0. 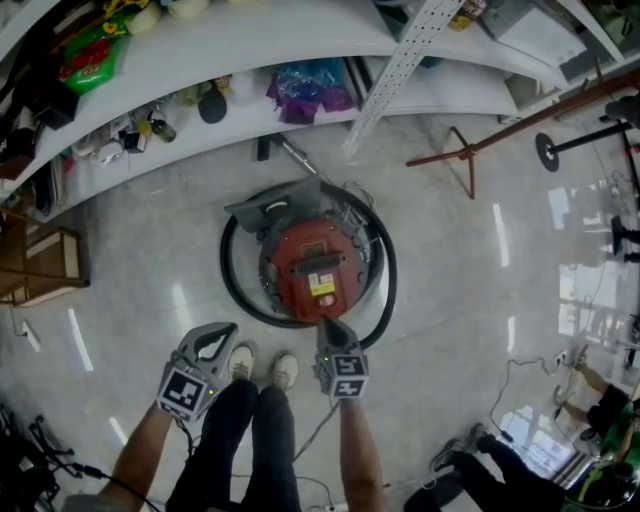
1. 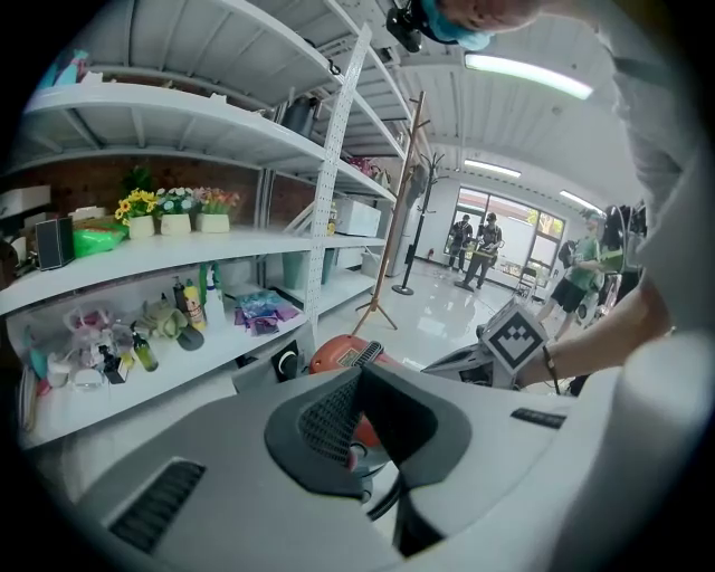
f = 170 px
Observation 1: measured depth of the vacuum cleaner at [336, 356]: 37 cm
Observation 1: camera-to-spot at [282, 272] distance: 139 cm
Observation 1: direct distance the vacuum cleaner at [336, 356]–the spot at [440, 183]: 558 cm
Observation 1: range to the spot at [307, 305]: 91 cm
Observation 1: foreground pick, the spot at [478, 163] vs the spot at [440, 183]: The spot at [478, 163]
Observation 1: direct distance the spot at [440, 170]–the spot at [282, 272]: 529 cm
